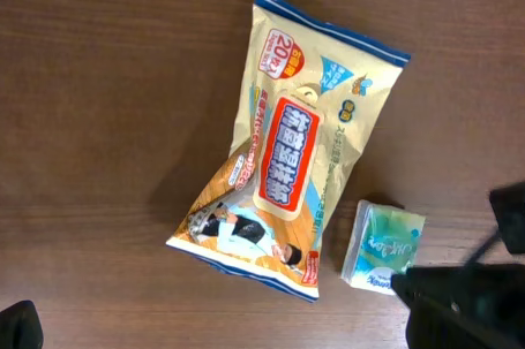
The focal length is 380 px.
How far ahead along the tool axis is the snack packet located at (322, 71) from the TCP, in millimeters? 243 millimeters from the fingertips.
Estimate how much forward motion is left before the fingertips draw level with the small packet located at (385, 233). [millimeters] Roughly 199 millimeters ahead of the tips.
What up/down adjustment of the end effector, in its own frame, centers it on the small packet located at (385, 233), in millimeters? The TCP, moving up or down in the gripper's frame to center on the small packet located at (385, 233), needs to go 103 millimeters down.
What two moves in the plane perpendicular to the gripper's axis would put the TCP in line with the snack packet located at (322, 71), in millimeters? Go 77 millimeters to the right and 23 millimeters up.
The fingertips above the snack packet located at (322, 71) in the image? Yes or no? No.
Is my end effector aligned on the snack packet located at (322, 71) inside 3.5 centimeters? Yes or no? No
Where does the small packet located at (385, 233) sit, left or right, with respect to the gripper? From what I can see, right.
